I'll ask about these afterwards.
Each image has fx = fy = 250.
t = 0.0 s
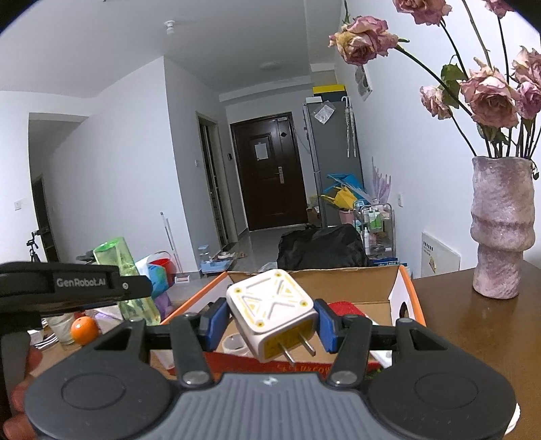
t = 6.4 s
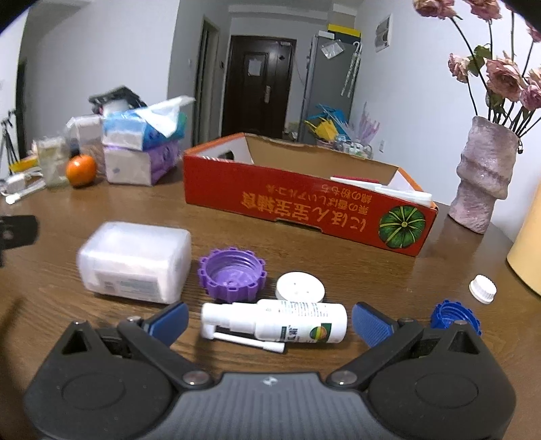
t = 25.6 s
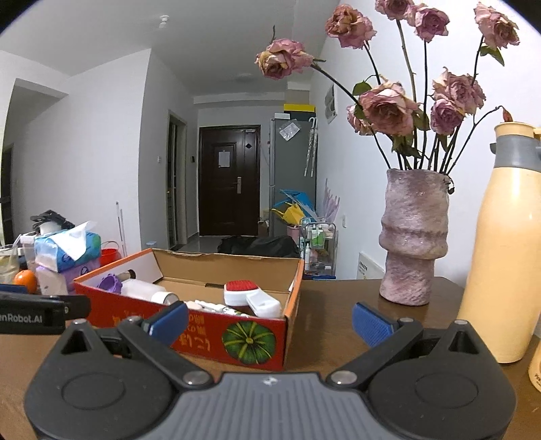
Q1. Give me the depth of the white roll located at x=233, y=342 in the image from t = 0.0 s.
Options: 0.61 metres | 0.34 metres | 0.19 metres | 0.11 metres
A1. 0.34 metres

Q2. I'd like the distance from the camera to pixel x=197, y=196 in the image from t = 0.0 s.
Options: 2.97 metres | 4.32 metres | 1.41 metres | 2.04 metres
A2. 2.97 metres

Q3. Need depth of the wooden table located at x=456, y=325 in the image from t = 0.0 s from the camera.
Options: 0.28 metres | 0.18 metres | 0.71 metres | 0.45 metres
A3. 0.28 metres

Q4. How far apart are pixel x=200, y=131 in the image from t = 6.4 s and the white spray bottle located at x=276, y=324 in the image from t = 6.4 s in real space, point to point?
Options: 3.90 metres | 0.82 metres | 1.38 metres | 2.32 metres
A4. 3.90 metres

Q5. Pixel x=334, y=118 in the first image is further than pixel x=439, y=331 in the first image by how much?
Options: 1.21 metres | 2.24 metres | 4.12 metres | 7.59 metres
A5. 2.24 metres

